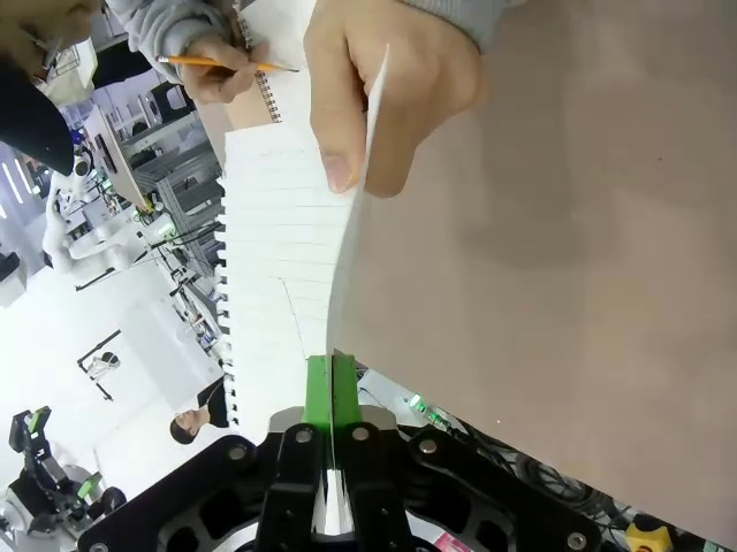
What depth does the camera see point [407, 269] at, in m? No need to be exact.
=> Its depth is about 0.43 m.
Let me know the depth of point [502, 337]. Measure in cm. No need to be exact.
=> It's about 38 cm away.
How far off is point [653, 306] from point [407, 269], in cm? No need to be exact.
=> roughly 25 cm
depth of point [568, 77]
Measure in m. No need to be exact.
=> Close to 0.20 m.
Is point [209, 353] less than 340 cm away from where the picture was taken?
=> Yes.
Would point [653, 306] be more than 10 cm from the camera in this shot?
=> Yes.
